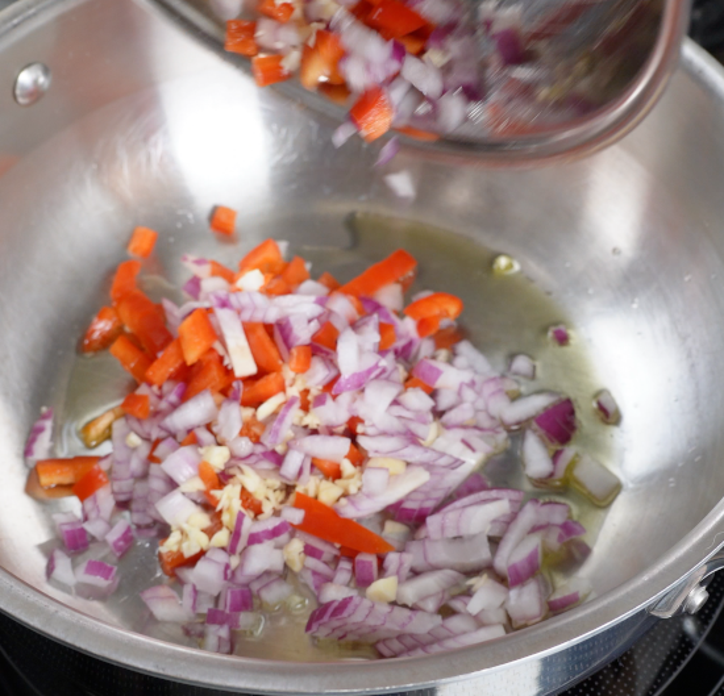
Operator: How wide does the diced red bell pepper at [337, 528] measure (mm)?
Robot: 8 millimetres.
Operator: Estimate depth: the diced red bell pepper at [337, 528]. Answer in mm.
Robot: 376 millimetres.
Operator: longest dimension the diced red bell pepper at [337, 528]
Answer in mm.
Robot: 32 millimetres.
